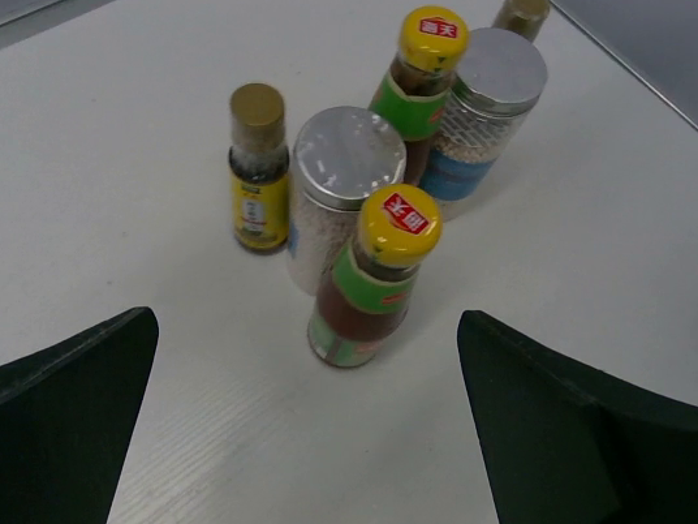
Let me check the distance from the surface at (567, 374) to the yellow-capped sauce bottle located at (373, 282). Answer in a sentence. The distance is about 13.2 cm.
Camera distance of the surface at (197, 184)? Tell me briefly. Estimated at 40.0 cm.
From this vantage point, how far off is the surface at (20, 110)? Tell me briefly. Approximately 40.2 cm.
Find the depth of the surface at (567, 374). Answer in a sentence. The camera is 9.6 cm from the surface at (567, 374).
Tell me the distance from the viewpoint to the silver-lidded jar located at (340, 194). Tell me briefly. Approximately 24.7 cm.
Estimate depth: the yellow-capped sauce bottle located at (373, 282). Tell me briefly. Maybe 22.4 cm.
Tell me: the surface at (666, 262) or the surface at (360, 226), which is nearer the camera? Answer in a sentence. I'd say the surface at (360, 226).
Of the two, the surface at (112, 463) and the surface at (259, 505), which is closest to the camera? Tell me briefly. Going with the surface at (112, 463).
